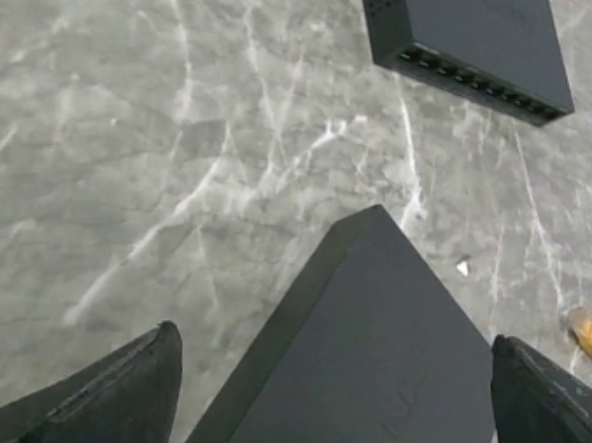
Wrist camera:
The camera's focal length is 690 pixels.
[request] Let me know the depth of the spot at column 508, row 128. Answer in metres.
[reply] The camera is 0.403 m from the spot at column 508, row 128.
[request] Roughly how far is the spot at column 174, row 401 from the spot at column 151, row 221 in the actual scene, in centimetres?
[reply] Close to 8.8 cm.
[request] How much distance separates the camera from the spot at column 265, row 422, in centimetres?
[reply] Depth: 19.6 cm.
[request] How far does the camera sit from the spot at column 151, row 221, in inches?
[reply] The camera is 8.8 in from the spot at column 151, row 221.
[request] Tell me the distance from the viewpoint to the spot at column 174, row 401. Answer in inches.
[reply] Approximately 5.7 in.
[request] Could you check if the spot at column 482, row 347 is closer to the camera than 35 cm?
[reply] yes
